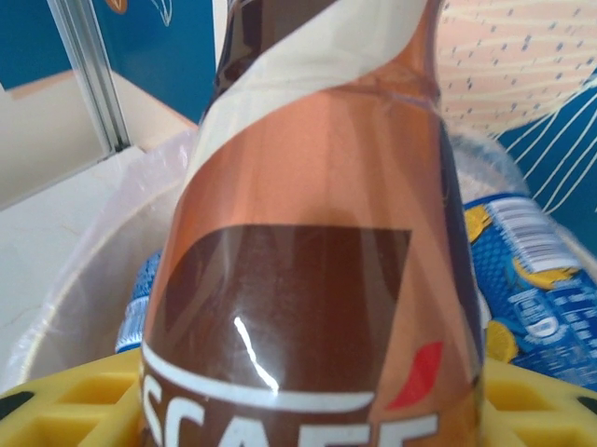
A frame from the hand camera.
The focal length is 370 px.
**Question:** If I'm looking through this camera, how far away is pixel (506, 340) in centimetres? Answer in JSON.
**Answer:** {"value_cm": 12.4}

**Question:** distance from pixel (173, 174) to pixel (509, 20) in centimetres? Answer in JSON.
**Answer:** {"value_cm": 22.0}

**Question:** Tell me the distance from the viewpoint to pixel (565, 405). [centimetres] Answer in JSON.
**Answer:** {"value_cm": 6.0}

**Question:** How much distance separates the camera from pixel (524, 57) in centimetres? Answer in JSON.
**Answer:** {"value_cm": 22.7}

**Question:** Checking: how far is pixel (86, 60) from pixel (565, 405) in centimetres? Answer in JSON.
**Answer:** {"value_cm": 68.3}

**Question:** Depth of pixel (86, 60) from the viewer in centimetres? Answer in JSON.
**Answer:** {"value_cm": 56.0}

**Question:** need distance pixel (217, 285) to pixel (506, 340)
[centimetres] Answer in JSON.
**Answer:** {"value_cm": 11.4}

